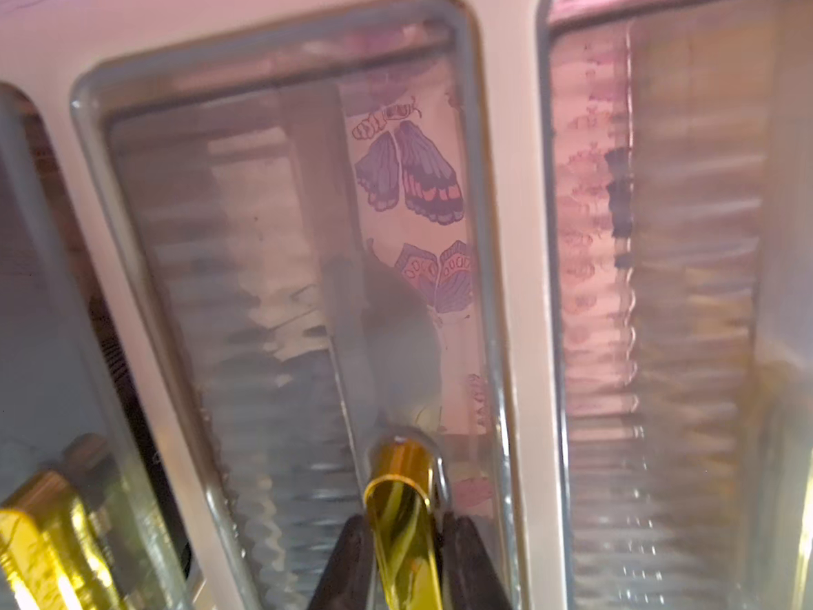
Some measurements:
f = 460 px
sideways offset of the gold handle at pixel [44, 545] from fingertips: Left by 8cm
